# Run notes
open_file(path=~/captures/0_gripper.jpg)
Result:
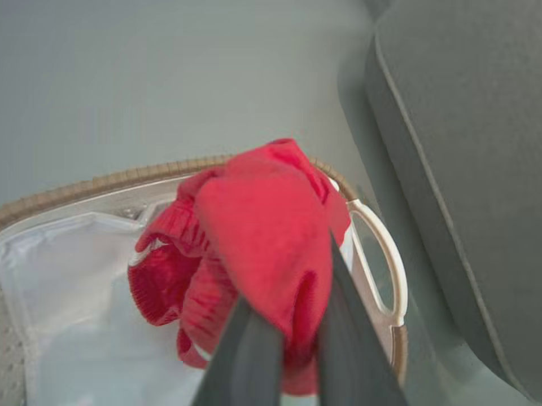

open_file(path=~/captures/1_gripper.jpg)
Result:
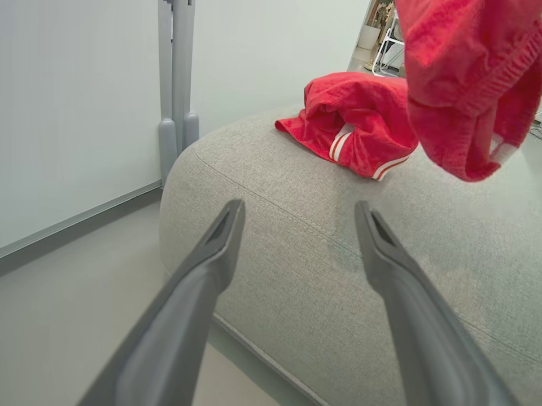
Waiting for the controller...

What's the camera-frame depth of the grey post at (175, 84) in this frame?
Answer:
approx. 59.3 centimeters
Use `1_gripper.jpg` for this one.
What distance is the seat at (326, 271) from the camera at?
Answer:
approx. 27.8 centimeters
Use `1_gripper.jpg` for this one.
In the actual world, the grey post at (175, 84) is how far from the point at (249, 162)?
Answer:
approx. 36.5 centimeters
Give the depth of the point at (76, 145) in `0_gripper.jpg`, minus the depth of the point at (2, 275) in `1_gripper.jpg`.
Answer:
-20.8 centimeters
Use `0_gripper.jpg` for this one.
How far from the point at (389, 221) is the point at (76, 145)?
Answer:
approx. 43.2 centimeters
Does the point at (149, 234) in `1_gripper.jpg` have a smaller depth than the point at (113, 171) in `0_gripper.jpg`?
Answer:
no
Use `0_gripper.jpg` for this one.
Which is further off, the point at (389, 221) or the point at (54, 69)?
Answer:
the point at (389, 221)
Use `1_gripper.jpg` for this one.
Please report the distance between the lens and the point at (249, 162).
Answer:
approx. 34.5 centimeters
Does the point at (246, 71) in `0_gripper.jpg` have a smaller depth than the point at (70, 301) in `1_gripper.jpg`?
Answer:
yes
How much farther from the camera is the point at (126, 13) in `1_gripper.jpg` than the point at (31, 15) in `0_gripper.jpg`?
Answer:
13.7 centimeters
